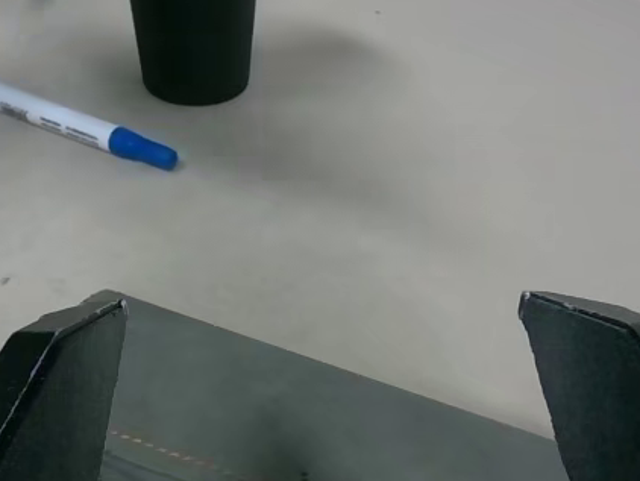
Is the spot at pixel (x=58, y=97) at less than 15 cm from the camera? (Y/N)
N
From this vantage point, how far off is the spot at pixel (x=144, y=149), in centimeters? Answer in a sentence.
From the viewpoint of this photo, the spot at pixel (x=144, y=149) is 25.4 cm away.
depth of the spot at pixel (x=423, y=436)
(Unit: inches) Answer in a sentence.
Measured from the camera, the spot at pixel (x=423, y=436) is 6.5 in away.
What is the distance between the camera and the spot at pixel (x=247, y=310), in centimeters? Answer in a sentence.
The z-distance from the camera to the spot at pixel (x=247, y=310) is 20.2 cm.
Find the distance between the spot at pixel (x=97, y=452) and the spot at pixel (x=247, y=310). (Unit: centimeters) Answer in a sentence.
The distance separating the spot at pixel (x=97, y=452) and the spot at pixel (x=247, y=310) is roughly 11.6 cm.
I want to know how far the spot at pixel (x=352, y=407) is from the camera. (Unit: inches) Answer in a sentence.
Looking through the camera, the spot at pixel (x=352, y=407) is about 6.7 in away.
